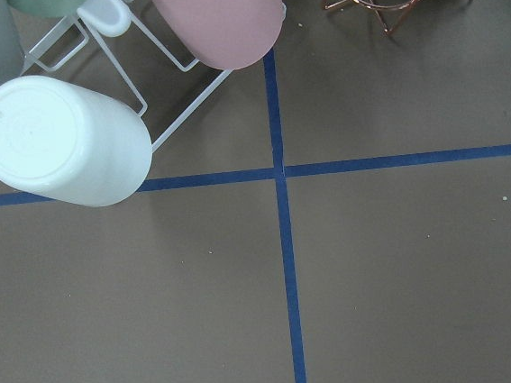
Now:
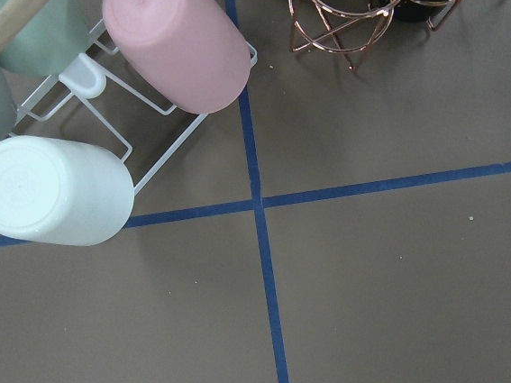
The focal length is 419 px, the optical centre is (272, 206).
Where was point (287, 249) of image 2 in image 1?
[309, 222]
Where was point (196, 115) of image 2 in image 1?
[219, 71]
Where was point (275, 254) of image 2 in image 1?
[295, 227]
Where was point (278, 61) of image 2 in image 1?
[308, 19]
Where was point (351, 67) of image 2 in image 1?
[386, 29]
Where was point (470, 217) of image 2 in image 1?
[504, 197]
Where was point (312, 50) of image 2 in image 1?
[345, 10]
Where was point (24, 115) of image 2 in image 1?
[32, 64]
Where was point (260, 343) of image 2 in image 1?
[275, 319]
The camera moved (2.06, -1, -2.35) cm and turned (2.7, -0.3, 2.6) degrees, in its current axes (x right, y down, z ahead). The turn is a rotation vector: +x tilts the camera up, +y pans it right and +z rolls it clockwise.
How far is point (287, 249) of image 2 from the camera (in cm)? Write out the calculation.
In image 1: (309, 222)
Lens distortion: small
With the camera's turn undone = (309, 222) rotated by (-2.7, 0.3, -2.6) degrees = (312, 240)
Shift in x = 312 − 287 = 25 px
Pixels from centre = 312 − 272 = 40 px
Depth = (focal length × move right − pixels from centre × move ahead) / shift = (419 × 2.06 − 40 × (-2.35)) / 25 = (863.14 − (-94)) / 25 = 957.14 / 25 = 38.3 cm
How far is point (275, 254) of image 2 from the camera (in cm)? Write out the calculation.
In image 1: (295, 227)
Lens distortion: small
With the camera's turn undone = (295, 227) rotated by (-2.7, 0.3, -2.6) degrees = (299, 246)
Shift in x = 299 − 275 = 24 px
Pixels from centre = 299 − 272 = 27 px
Depth = (focal length × move right − pixels from centre × move ahead) / shift = (419 × 2.06 − 27 × (-2.35)) / 24 = (863.14 − (-63.45)) / 24 = 926.59 / 24 = 38.6 cm
